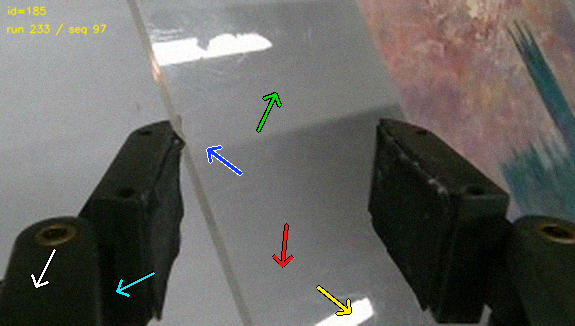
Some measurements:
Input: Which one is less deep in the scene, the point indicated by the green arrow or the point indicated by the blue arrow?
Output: the point indicated by the blue arrow
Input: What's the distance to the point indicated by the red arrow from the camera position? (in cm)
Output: around 18.7 centimeters
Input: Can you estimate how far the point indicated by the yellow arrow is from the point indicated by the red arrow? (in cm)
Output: around 3.6 centimeters
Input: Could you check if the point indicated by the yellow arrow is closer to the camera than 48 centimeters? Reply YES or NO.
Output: YES
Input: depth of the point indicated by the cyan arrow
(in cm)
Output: around 7.8 centimeters
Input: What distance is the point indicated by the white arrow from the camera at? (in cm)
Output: around 5.9 centimeters
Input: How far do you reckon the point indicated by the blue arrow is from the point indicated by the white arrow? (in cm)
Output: around 13.3 centimeters
